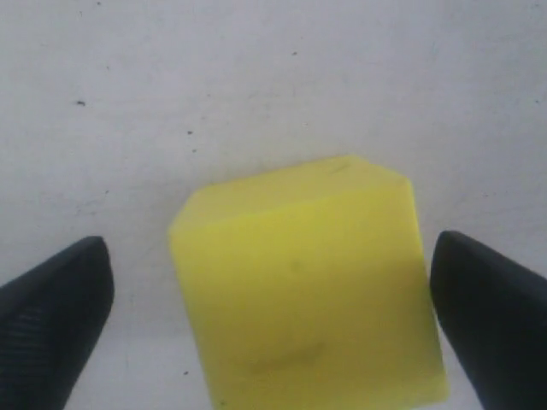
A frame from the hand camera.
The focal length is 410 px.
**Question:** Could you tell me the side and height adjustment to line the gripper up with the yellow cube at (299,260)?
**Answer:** right: 0.3 inches, then up: 0.7 inches

